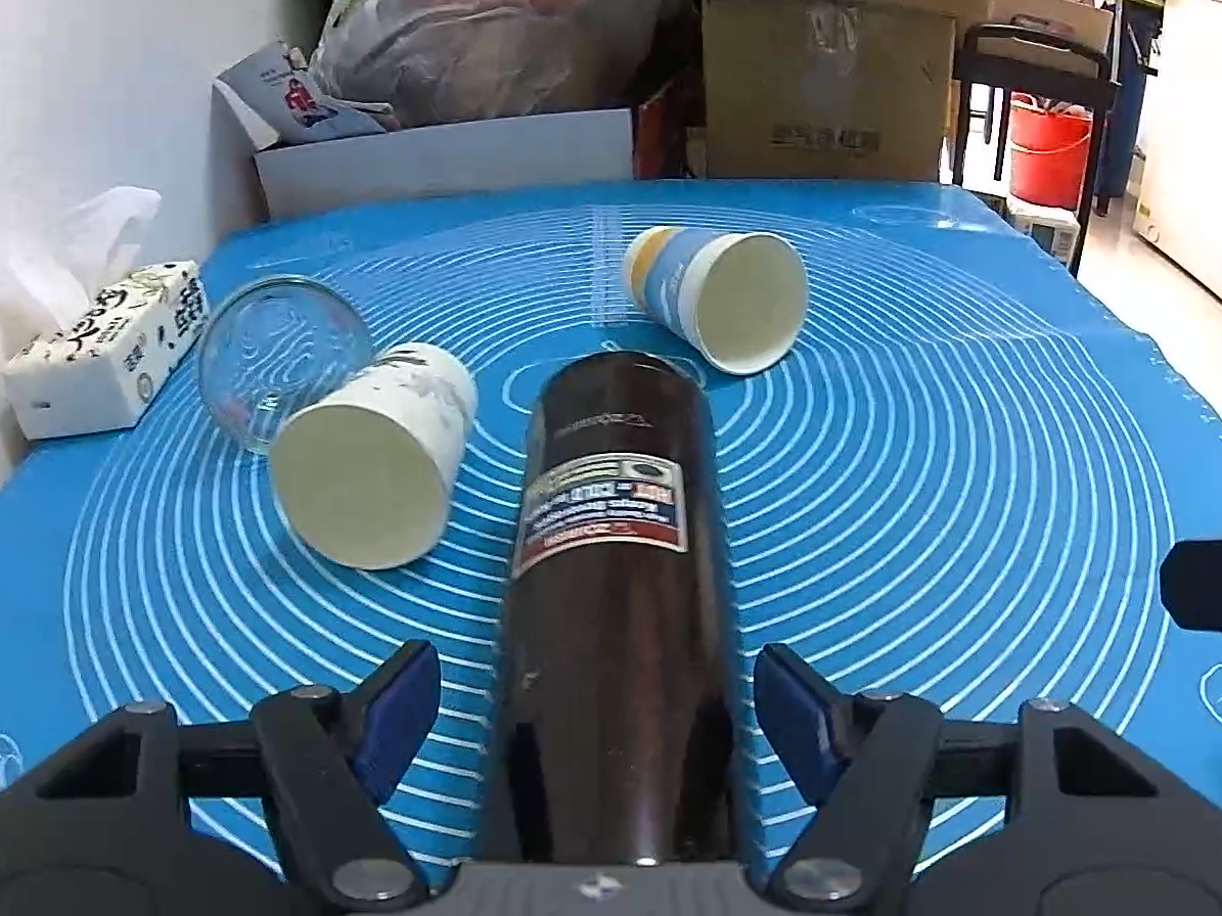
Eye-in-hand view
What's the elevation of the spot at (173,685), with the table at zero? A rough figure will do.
Approx. 0 cm.

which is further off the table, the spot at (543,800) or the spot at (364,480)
The spot at (543,800).

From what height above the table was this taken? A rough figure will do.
Approx. 19 cm.

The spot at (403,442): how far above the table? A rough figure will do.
Approx. 5 cm.

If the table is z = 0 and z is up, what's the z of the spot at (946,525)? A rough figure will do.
Approx. 0 cm.

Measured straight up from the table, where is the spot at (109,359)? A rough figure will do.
Approx. 5 cm.

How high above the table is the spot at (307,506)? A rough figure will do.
Approx. 3 cm.

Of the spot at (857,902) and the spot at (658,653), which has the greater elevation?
The spot at (857,902).

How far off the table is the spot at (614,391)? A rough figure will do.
Approx. 7 cm.

